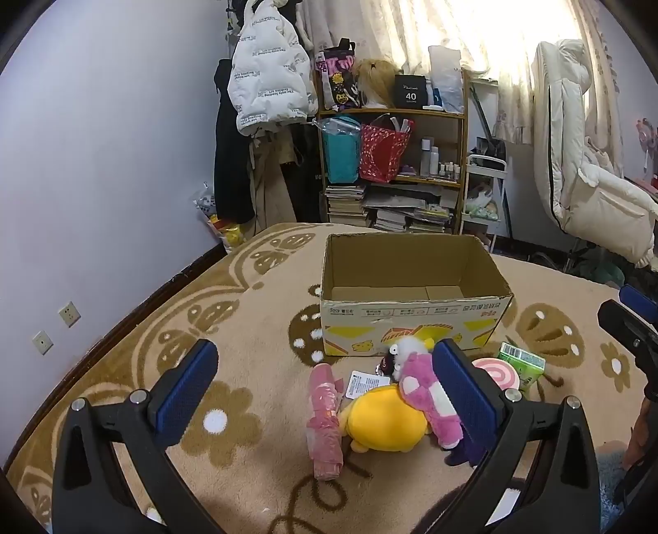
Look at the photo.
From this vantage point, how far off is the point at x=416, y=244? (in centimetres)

Around 38.1 centimetres

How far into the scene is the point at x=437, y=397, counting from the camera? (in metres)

Around 0.220 metres

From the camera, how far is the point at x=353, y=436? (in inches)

Around 8.5 inches

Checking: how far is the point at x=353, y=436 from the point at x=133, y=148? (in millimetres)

Around 1277 millimetres

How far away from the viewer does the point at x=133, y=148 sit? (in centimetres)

Around 79.9 centimetres

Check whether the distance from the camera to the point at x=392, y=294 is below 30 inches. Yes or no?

Yes

